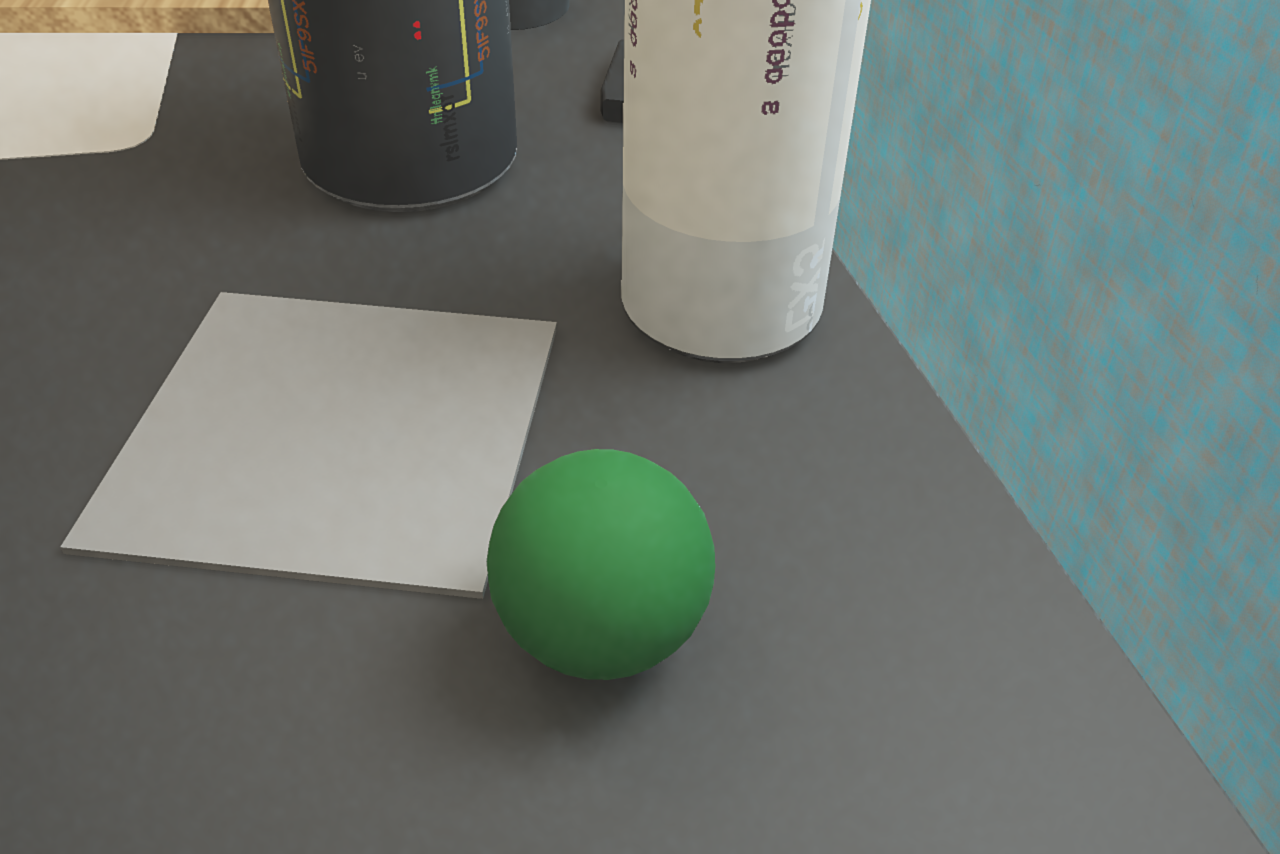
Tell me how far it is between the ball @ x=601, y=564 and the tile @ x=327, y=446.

About 9.8 cm

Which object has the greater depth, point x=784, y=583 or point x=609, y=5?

Point x=609, y=5

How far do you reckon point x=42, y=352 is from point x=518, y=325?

About 11.9 cm

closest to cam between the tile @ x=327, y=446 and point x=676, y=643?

Point x=676, y=643

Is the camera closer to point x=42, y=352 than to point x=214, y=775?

No

